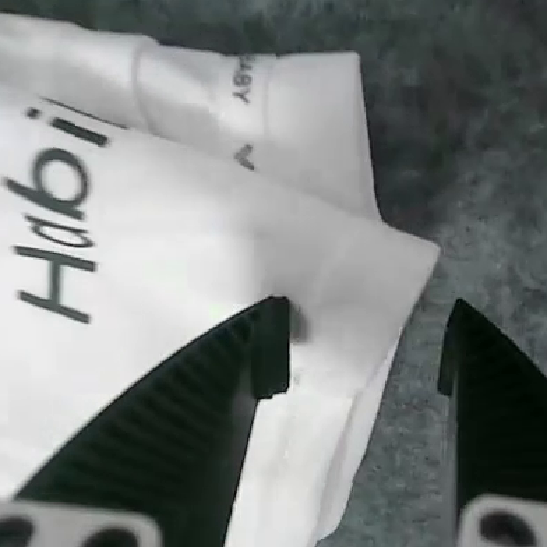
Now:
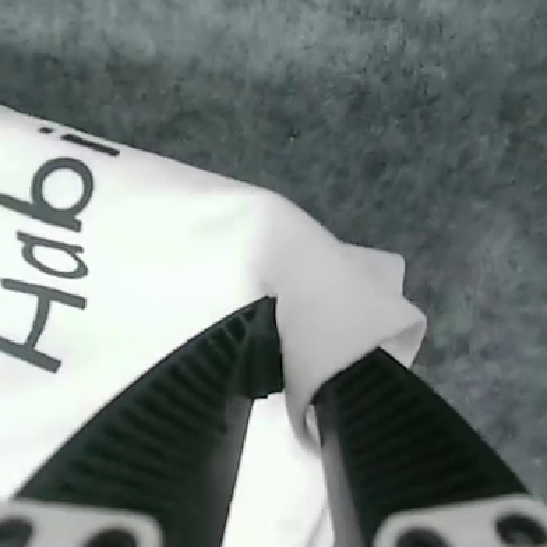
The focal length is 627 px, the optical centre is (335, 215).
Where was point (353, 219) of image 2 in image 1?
[304, 29]
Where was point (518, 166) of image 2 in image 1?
out of view
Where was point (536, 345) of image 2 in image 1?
[537, 121]
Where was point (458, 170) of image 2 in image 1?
out of view
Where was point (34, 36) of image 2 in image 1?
out of view
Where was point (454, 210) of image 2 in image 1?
out of view
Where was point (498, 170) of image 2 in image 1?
out of view
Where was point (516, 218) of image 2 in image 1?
out of view
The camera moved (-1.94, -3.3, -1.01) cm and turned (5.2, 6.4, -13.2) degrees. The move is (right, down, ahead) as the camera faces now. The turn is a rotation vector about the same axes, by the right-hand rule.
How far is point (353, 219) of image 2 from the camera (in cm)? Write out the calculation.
Same point in image 1: (304, 29)
Lens distortion: small
With the camera's turn undone = (304, 29) rotated by (-5.2, -6.4, 13.2) degrees = (272, 78)
Shift in y = 78 - 219 = -141 px
Pixels from centre = 78 - 215 = -137 px
Depth = (focal length · move down - pixels from centre · move ahead) / shift = (627 · (-3.3) - (-137) · (-1.01)) / (-141) = (-2069.1 - 138.37) / (-141) = -2207.47 / (-141) = 15.7 cm
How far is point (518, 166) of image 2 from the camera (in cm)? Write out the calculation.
Same point in image 1: out of view, so can't triangulate
Depth ≈ 15.4 cm
